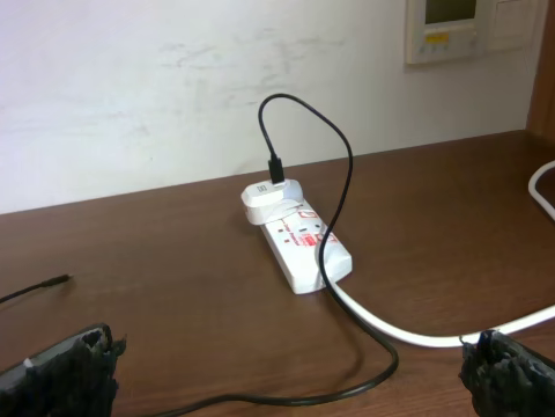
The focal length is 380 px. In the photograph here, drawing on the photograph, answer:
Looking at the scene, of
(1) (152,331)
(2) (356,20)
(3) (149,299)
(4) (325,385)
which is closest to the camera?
(4) (325,385)

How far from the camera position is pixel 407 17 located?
1.805 ft

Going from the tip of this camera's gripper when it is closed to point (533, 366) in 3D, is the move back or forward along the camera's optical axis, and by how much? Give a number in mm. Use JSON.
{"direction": "back", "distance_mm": 25}

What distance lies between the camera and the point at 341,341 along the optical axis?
1.023 feet

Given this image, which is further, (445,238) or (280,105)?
(280,105)

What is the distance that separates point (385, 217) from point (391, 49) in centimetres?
28.2

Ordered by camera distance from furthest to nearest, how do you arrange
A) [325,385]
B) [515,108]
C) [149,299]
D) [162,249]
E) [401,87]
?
[515,108] > [401,87] > [162,249] > [149,299] > [325,385]

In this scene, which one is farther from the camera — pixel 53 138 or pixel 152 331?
pixel 53 138

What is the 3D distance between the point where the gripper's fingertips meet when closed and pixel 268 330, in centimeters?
25.0

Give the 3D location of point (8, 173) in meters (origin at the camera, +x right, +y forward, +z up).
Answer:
(-0.411, 0.593, 0.054)

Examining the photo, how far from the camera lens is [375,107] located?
0.614 metres

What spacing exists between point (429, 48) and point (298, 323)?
47.5cm

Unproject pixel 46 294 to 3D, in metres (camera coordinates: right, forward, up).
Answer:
(-0.251, 0.421, -0.094)

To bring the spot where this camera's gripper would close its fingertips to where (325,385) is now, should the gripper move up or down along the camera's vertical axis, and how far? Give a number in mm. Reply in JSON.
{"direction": "down", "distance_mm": 97}

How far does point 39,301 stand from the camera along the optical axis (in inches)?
16.23

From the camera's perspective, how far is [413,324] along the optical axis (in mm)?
317

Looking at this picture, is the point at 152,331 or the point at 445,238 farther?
the point at 445,238

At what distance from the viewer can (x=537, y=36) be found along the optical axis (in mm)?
589

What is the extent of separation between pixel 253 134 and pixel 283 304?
33.3 cm

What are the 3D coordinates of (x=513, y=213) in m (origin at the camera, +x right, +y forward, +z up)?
(0.289, 0.441, -0.006)

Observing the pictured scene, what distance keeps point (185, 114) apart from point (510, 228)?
473mm

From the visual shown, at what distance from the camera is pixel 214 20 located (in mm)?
530

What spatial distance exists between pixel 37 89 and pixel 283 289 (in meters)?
0.457

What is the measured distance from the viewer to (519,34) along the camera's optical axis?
1.897ft

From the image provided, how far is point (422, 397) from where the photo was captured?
259mm

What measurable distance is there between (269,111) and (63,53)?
0.298m

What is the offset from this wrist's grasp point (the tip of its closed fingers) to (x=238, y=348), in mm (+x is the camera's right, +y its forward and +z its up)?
(-37, 226, -84)
